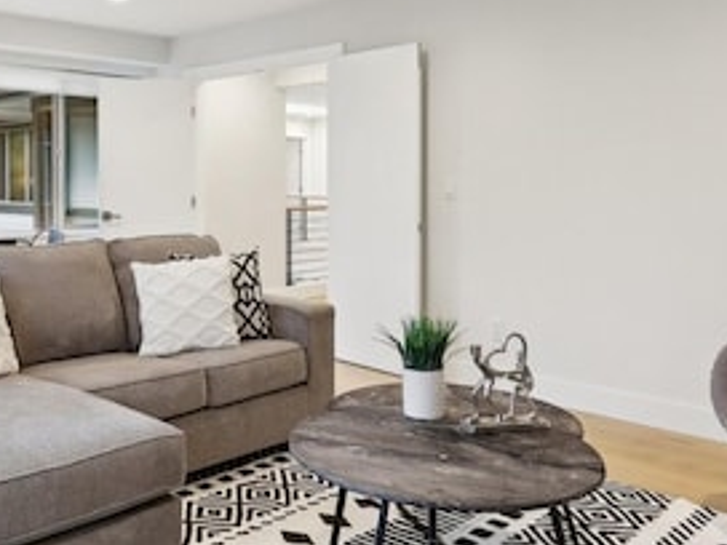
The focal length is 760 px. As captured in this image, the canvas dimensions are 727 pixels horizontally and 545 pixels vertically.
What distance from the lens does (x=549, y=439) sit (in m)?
2.34

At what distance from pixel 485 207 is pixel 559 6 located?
3.81ft

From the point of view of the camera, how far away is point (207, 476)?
3079 mm

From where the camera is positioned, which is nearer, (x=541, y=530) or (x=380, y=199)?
(x=541, y=530)

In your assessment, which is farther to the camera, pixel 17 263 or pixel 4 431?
pixel 17 263

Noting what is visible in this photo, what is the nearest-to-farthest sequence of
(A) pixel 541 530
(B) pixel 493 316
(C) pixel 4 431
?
(C) pixel 4 431 → (A) pixel 541 530 → (B) pixel 493 316

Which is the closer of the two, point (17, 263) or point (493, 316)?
point (17, 263)

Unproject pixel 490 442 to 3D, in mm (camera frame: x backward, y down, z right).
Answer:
(-2288, 459, 329)

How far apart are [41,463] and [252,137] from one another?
528 cm

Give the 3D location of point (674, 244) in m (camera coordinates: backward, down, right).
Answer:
(-4.01, -0.16, 1.45)

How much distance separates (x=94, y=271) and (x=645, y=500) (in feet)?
7.64

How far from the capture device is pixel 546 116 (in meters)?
4.32

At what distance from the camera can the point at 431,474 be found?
203 cm

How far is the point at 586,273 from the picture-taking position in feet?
14.0

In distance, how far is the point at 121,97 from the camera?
19.2 feet

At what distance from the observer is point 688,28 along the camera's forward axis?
152 inches

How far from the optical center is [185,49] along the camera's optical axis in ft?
20.0

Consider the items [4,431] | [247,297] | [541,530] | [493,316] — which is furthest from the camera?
[493,316]

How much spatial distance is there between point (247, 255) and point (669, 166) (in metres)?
2.09

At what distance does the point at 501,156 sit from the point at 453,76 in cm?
57

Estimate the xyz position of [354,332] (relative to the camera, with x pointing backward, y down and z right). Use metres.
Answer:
(-5.07, 0.37, -0.09)

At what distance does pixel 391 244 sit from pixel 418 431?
102 inches

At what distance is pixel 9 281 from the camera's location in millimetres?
2884
